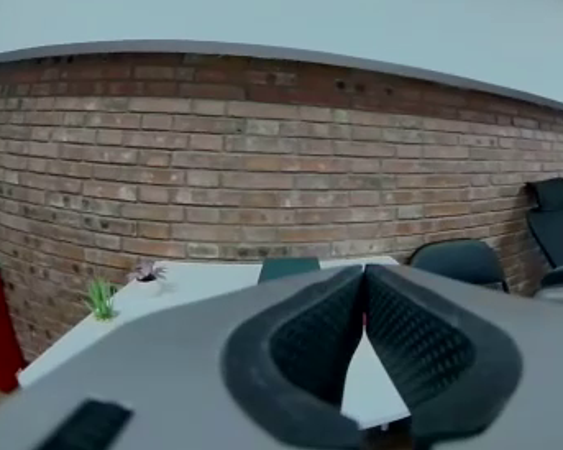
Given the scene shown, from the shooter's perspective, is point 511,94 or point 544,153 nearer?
point 511,94

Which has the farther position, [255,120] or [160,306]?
[255,120]

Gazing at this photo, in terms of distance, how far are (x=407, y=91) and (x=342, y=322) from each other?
92.7 cm

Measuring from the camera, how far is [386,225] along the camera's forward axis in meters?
0.842

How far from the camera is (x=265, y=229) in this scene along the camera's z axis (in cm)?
84.4

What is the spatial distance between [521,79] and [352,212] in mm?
942

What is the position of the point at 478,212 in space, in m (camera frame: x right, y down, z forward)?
(0.806, -0.002, 0.837)

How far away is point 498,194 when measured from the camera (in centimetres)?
82.2

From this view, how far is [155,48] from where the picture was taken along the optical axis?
0.655m

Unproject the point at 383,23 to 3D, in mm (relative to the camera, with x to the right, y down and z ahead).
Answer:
(293, -634, 566)

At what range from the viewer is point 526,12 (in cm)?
49.6

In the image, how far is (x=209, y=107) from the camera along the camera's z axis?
30.16 inches

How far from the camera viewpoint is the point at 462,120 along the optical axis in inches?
29.72

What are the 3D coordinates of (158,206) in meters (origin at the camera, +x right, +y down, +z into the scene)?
(-0.403, -0.045, 0.835)

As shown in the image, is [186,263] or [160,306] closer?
[160,306]

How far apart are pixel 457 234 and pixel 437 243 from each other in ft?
0.410

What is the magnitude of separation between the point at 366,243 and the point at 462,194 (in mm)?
450

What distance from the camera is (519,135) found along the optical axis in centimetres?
76.1

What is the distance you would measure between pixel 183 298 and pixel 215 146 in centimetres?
44.7

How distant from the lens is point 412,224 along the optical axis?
843mm

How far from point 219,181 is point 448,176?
0.844m
